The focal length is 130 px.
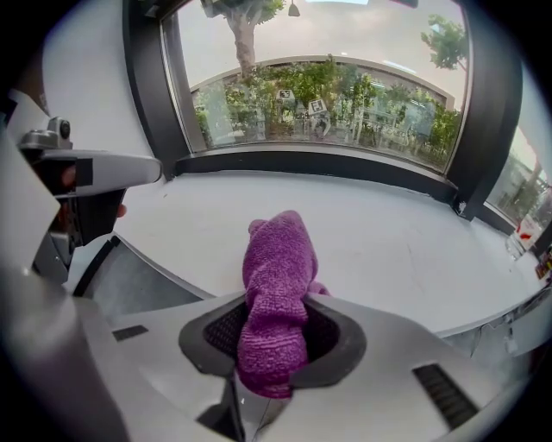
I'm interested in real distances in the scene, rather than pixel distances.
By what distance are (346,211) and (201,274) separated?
0.762 ft

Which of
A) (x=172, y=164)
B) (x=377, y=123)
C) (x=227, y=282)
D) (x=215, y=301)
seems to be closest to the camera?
(x=215, y=301)

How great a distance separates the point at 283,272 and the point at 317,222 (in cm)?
12.8

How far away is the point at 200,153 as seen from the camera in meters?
0.39

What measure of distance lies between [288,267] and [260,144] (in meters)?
0.37

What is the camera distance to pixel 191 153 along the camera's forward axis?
418mm

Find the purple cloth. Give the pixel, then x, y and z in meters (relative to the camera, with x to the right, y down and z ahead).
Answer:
(276, 277), at (0.000, 0.032, 0.077)

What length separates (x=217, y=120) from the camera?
353mm

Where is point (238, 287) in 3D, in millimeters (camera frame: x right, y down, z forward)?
(-42, 69, 136)

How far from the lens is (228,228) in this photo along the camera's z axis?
19.9 centimetres

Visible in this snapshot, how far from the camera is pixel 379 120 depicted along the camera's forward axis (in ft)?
0.72

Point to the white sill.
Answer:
[405,251]

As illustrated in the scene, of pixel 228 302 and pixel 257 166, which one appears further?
pixel 257 166

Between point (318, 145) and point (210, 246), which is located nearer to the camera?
point (210, 246)

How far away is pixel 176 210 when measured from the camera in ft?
0.83

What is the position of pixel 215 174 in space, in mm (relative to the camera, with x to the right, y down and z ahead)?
(-180, -150, 352)

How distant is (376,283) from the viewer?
0.387 ft

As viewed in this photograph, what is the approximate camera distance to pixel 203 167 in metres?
0.36
